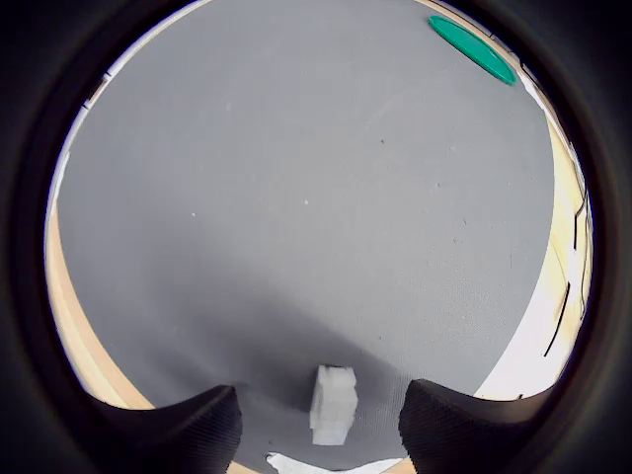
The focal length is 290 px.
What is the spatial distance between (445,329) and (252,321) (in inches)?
2.75

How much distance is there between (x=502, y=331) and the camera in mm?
89

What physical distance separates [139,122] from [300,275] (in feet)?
0.372

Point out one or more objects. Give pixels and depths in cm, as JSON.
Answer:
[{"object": "white terminal", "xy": [334, 405], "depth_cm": 6.7}]

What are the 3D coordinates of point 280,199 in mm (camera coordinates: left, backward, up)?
(12, -91, 15)

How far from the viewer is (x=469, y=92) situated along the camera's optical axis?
3.71 inches

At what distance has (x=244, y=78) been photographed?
0.306 feet

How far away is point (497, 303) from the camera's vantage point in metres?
0.090

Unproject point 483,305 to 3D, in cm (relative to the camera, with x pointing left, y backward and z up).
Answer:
(-6.6, -9.0, -2.5)

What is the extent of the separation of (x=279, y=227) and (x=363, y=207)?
0.028m

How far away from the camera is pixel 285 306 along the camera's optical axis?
0.293ft

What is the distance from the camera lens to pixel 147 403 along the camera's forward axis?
0.086m

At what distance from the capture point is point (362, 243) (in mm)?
90

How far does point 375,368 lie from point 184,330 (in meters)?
0.072

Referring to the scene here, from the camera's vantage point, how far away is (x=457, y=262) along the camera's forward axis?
90 millimetres
